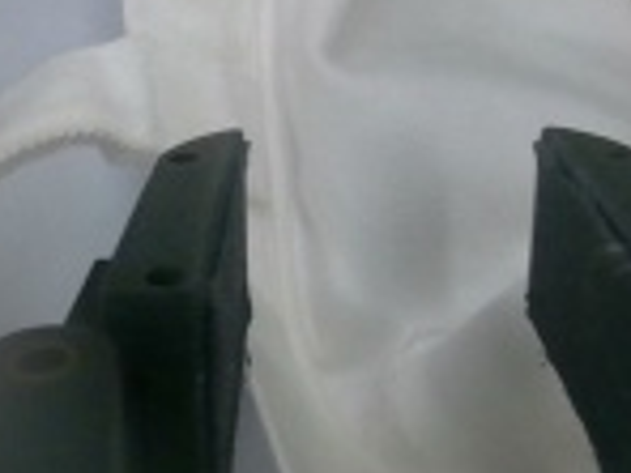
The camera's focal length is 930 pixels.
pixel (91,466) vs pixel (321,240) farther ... pixel (321,240)
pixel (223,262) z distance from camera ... 8.1 cm
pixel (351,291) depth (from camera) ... 16.3 cm
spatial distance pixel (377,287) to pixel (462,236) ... 1.9 cm
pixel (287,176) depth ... 16.2 cm
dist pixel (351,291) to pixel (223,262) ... 8.4 cm
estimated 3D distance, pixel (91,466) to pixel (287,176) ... 10.5 cm
